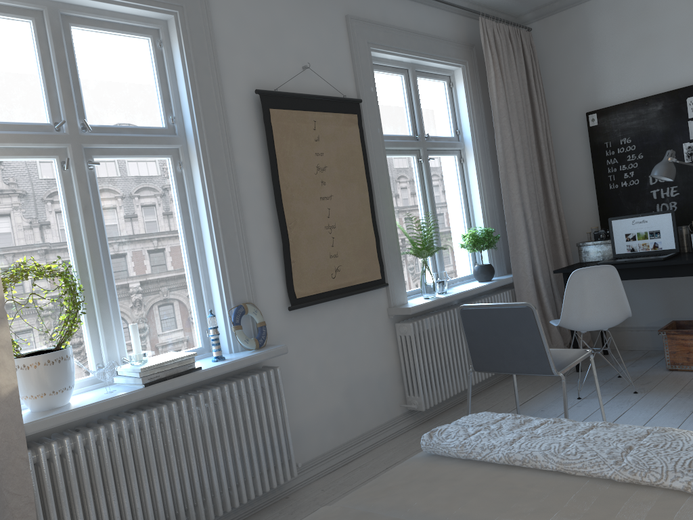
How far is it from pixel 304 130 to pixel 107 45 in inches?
40.8

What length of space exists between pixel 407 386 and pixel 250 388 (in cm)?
127

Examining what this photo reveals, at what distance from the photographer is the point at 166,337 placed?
2.76 meters

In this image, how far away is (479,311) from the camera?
115 inches

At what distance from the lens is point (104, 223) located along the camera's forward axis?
2.57 metres

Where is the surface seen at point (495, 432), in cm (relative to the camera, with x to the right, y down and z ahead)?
(42, 46, 170)

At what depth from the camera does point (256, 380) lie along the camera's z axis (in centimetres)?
277

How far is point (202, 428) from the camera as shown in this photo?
259 cm

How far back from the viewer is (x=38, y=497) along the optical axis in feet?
6.82

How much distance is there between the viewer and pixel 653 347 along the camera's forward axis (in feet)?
15.3

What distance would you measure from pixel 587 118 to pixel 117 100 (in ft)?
11.8

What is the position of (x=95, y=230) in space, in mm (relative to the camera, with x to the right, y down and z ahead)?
(-1050, -169, 2507)

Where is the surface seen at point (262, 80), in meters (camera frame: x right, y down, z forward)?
(-0.43, -0.99, 3.12)

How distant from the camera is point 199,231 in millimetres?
2862

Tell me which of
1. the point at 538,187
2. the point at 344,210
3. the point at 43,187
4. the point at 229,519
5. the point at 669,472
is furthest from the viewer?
the point at 538,187

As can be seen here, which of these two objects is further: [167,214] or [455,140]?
[455,140]

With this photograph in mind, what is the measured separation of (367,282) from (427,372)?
0.69 meters

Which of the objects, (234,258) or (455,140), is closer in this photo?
(234,258)

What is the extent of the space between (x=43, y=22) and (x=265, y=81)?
1.06 meters

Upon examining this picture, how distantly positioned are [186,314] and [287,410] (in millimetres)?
724

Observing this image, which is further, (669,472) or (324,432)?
(324,432)

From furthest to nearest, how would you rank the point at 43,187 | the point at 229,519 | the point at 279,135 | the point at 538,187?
the point at 538,187 > the point at 279,135 > the point at 229,519 > the point at 43,187

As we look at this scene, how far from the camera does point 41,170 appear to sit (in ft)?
7.94
